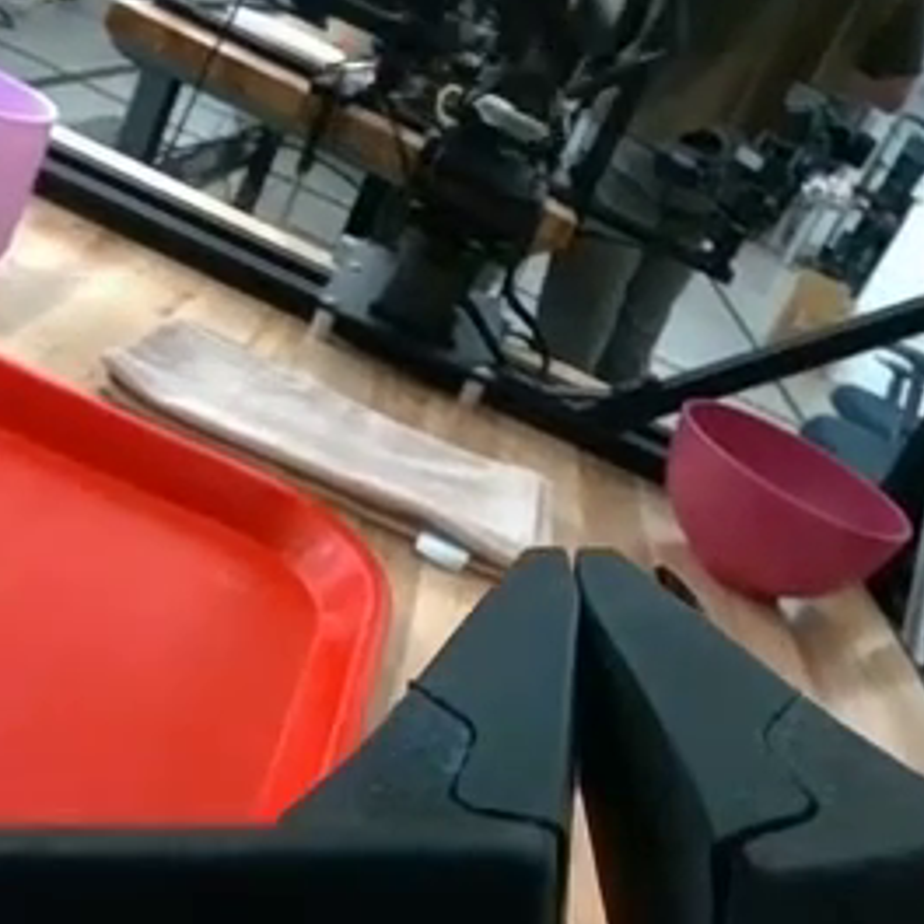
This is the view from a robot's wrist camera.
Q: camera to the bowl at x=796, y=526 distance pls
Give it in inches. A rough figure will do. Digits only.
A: 25
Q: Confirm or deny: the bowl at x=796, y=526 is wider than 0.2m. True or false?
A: False
